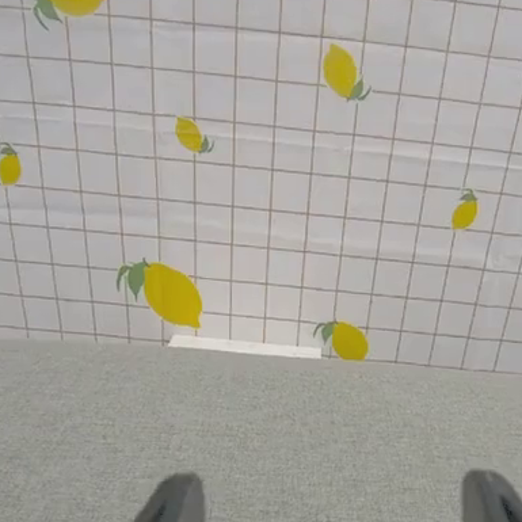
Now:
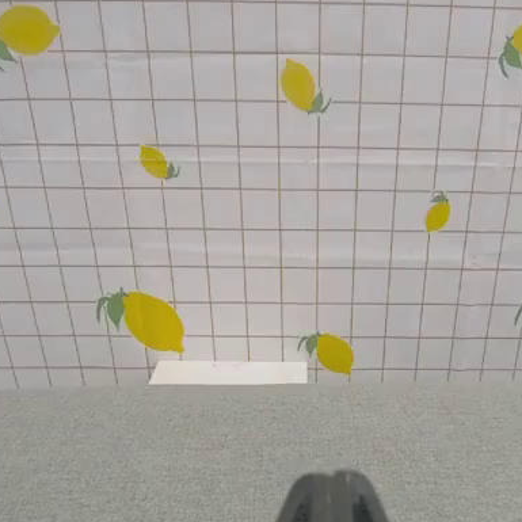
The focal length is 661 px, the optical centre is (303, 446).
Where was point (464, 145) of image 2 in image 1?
[497, 146]
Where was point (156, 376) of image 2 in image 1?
[175, 346]
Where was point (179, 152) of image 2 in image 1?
[215, 127]
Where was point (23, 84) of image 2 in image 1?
[66, 45]
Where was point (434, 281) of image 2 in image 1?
[455, 279]
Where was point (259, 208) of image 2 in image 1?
[289, 190]
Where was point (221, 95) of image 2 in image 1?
[262, 74]
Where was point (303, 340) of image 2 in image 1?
[319, 327]
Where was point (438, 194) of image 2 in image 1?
[467, 192]
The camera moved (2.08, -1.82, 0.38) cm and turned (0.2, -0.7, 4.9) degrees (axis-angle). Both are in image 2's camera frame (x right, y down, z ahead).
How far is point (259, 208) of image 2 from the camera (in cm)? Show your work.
Match in image 1: (289, 190)
Lens distortion: small
Corrected for the turn = (289, 190) rotated by (-0.2, 0.7, -4.9) degrees = (275, 195)
Parallax in x = 275 - 259 = 16 px
Pixels from centre = 275 - 303 = -28 px
Depth = (focal length * move right - pixels from centre * move ahead) / parallax = (661 * 2.08 - (-28) * 0.38) / 16 = (1374.88 - (-10.64)) / 16 = 1385.52 / 16 = 86.6 cm
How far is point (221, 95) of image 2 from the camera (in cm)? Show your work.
Match in image 1: (262, 74)
Lens distortion: small
Corrected for the turn = (262, 74) rotated by (-0.2, 0.7, -4.9) degrees = (239, 82)
Parallax in x = 239 - 221 = 18 px
Pixels from centre = 239 - 303 = -64 px
Depth = (focal length * move right - pixels from centre * move ahead) / parallax = (661 * 2.08 - (-64) * 0.38) / 18 = (1374.88 - (-24.32)) / 18 = 1399.2 / 18 = 77.7 cm
